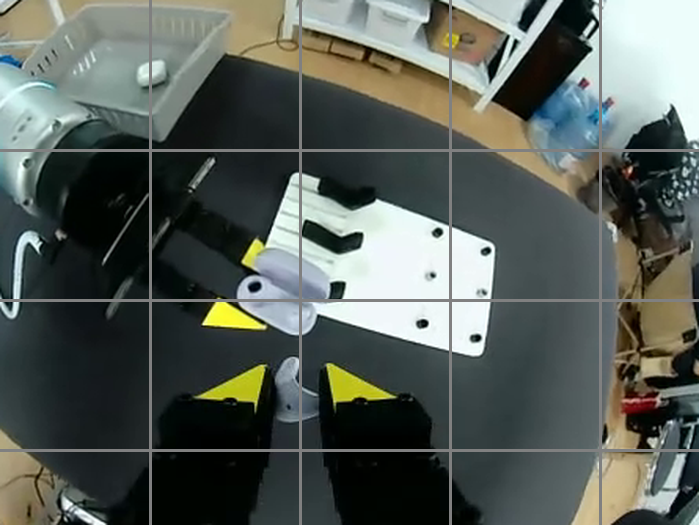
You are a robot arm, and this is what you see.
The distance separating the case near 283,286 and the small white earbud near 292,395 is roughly 10 cm.
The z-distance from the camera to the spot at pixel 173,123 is 39 cm.
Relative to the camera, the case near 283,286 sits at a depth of 19 cm.
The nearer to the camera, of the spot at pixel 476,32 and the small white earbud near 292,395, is the small white earbud near 292,395.
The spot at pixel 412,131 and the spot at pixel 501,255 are 23 cm apart.
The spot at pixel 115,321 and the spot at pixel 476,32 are 182 cm apart.
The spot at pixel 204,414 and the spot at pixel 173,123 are 44 cm apart.
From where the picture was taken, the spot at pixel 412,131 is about 48 cm away.
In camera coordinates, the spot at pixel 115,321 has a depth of 30 cm.
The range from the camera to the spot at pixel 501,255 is 45 cm.
